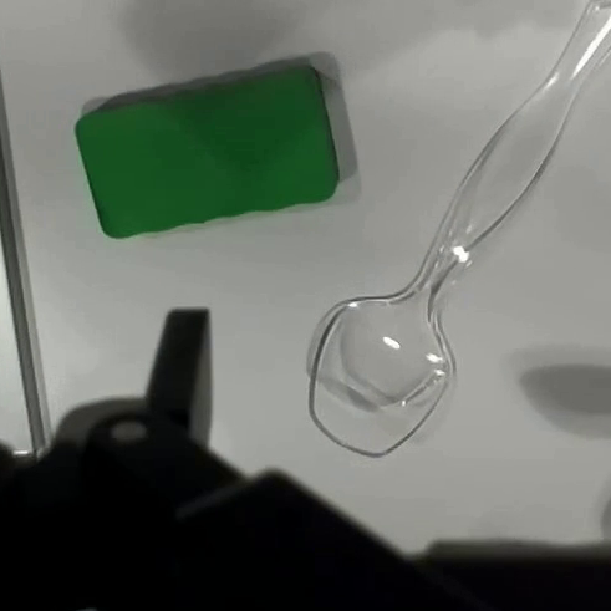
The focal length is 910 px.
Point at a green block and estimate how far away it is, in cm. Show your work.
Pixel: (209, 153)
Edges: (86, 177), (347, 121)
Size in the image = sqrt((347 - 86)^2 + (177 - 121)^2) = 267 px
True size: about 11.3 cm
Distance = focal length * true size / size in the image = 910 * 11.3 / 267 = 38.5 cm
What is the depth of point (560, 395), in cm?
40.8
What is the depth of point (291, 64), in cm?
38.1
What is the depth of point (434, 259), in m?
0.40
